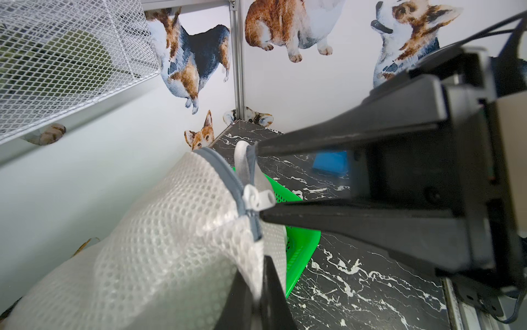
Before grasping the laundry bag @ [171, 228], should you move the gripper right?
no

